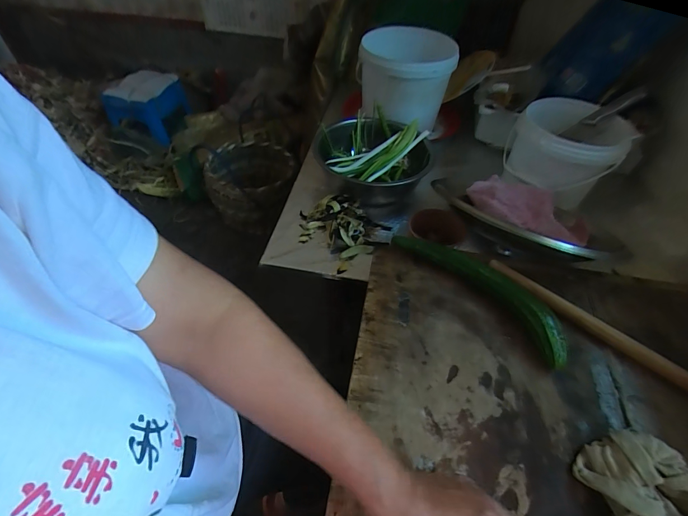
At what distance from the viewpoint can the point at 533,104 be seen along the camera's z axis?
2.421 ft

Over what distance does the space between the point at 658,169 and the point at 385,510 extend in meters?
0.97

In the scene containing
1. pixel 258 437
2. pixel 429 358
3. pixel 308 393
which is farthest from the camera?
pixel 258 437

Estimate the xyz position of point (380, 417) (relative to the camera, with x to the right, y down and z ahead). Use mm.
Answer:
(42, 180, 386)

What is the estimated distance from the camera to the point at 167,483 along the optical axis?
0.23 meters

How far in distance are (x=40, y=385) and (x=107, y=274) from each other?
0.06 meters

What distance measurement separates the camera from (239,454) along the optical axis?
1.288ft

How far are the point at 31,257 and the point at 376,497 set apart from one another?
0.853ft

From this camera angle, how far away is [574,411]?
0.40 m

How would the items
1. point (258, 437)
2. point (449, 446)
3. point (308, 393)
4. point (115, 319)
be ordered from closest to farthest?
point (115, 319) → point (308, 393) → point (449, 446) → point (258, 437)

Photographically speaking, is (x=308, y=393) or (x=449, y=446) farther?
(x=449, y=446)

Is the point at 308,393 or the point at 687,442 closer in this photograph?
the point at 308,393

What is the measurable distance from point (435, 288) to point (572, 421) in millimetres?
223

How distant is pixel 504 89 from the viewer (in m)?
0.81

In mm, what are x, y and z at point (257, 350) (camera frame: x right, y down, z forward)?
(-71, 76, 281)

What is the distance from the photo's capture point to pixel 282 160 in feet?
4.46

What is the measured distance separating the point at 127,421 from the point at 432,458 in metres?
0.29

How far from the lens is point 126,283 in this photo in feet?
0.70

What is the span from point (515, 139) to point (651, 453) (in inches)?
25.14

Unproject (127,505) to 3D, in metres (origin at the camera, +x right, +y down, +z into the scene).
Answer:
(-0.125, 0.142, 0.198)

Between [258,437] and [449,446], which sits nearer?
[449,446]

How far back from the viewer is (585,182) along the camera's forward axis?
69.7 centimetres

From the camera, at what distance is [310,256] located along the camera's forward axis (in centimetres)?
64.5
